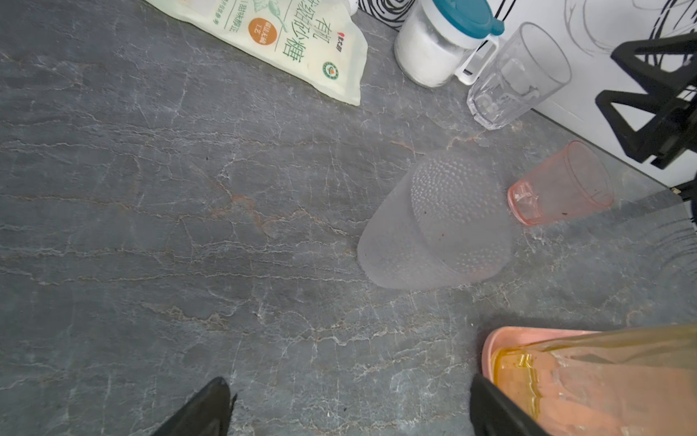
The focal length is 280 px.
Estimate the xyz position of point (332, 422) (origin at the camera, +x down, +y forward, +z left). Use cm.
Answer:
(13.1, 18.3, 1.1)

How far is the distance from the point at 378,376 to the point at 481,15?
0.353 meters

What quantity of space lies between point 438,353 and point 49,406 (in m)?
0.251

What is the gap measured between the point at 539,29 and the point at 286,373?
49.2 cm

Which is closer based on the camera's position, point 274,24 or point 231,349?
point 231,349

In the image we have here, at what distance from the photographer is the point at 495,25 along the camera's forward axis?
12.37 inches

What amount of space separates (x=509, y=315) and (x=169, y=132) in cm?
34.6

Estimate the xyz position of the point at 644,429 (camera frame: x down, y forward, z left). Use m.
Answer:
(0.105, 0.140, -0.158)

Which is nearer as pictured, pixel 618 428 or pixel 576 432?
pixel 618 428

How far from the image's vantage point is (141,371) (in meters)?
0.156

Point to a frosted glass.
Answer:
(433, 224)

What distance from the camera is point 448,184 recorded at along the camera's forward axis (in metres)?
0.169

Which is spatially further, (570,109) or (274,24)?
(570,109)

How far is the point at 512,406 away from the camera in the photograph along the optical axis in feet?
0.241

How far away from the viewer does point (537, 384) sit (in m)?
0.203

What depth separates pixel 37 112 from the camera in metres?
0.184

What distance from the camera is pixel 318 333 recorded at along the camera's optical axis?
201 mm

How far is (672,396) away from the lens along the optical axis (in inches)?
5.19
